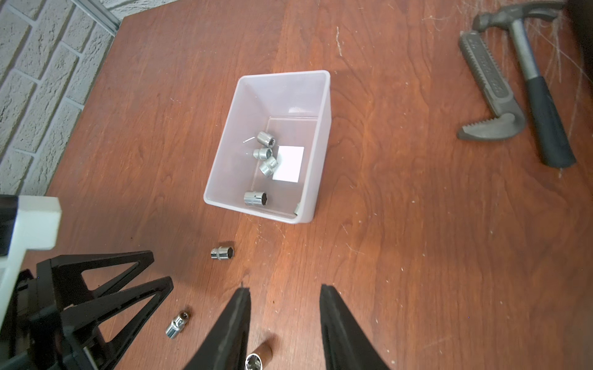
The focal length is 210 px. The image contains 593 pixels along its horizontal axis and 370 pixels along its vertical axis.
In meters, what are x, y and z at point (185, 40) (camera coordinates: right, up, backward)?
(-0.225, 0.292, -0.461)

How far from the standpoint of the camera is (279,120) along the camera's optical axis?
0.979ft

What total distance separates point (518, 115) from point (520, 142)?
2.4 cm

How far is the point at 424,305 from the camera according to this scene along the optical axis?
189mm

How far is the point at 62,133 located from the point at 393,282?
836 mm

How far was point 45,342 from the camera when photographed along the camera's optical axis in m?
0.158

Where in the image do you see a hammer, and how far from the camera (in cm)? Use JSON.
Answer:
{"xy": [528, 80], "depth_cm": 19.7}

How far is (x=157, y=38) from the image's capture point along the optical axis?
0.509m

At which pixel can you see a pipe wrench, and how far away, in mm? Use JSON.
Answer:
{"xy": [491, 84], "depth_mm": 207}

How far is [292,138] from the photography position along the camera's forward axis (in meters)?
0.282

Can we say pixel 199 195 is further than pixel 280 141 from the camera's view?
Yes

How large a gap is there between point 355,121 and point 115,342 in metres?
0.334

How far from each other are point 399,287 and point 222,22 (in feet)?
1.705

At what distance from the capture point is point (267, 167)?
0.868ft

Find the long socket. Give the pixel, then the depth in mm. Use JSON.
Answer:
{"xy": [258, 356], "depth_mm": 204}

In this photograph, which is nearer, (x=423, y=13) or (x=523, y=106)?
(x=523, y=106)

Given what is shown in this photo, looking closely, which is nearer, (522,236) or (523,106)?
(522,236)

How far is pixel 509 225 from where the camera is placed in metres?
0.183

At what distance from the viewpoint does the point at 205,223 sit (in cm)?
30.1

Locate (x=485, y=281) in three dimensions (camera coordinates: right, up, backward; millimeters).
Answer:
(172, -80, -179)
